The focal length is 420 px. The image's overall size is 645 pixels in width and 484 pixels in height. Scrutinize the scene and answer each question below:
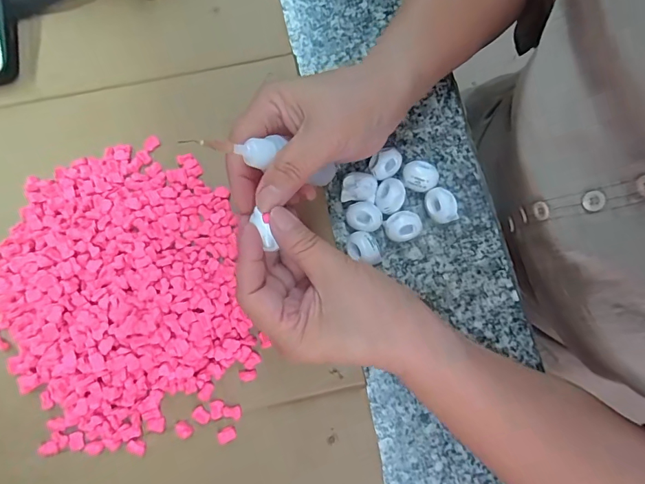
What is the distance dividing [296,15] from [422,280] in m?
0.246

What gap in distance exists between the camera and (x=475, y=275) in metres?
0.301

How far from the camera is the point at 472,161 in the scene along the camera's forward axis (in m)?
0.321

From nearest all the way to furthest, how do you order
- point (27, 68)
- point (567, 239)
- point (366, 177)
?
point (567, 239) < point (366, 177) < point (27, 68)

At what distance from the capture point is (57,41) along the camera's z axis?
346 mm

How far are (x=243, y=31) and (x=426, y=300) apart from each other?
26.3cm

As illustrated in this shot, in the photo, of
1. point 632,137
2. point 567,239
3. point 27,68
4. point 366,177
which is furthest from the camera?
point 27,68

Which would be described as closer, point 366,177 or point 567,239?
point 567,239

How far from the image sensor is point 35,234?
0.956 feet

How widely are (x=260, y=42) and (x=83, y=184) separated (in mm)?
179

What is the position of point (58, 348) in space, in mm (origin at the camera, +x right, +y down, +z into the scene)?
(-169, 69, 267)

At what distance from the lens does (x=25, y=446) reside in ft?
0.901

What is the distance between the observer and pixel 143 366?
10.50 inches

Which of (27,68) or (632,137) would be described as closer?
(632,137)

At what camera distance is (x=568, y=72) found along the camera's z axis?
24.7 cm

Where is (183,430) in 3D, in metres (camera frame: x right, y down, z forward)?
(-0.090, 0.123, 0.272)

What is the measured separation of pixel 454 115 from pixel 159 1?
266 millimetres

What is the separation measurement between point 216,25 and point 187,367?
0.273 meters

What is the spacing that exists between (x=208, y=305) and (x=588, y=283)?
0.236 m

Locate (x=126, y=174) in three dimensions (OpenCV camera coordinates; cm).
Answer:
(-14.6, -5.0, 30.9)

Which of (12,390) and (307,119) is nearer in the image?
(307,119)

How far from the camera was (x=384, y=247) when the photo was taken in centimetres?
30.7

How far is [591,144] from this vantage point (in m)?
0.243
